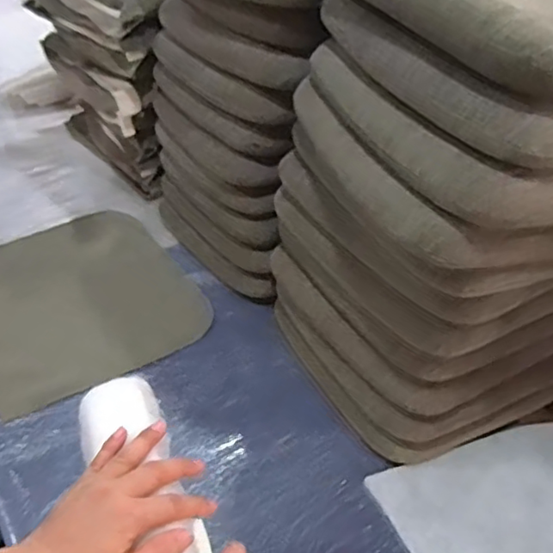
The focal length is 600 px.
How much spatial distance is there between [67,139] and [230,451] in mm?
1174

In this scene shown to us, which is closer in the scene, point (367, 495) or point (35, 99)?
point (367, 495)

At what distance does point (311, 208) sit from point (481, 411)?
0.436 metres

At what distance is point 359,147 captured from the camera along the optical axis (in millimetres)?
801

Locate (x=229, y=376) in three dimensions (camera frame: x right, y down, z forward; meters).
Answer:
(-0.091, 0.193, 1.124)

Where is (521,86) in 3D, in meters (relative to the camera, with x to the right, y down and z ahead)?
(0.232, -0.178, 0.622)

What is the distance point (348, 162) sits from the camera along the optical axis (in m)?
0.808

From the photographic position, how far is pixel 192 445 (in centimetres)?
99.7

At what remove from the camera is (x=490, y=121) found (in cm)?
65.0

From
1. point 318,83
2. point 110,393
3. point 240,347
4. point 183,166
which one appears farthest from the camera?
point 183,166

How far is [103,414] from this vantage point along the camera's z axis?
0.573 m

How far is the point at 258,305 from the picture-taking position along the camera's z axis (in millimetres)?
1289

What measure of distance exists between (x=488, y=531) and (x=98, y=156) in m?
1.368

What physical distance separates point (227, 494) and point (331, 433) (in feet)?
0.740

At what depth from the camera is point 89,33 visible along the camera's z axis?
1376 millimetres

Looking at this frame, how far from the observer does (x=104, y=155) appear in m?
1.683

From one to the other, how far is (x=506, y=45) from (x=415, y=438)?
583 mm

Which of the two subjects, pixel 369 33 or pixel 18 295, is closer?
pixel 369 33

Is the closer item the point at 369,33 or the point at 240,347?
the point at 369,33

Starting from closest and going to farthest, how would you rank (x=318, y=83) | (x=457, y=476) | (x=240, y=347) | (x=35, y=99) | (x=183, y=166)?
1. (x=318, y=83)
2. (x=457, y=476)
3. (x=240, y=347)
4. (x=183, y=166)
5. (x=35, y=99)

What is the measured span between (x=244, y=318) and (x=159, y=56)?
561 mm

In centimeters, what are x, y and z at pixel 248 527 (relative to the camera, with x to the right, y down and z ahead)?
(-4.2, 39.0, 88.6)

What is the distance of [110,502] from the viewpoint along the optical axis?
0.456m
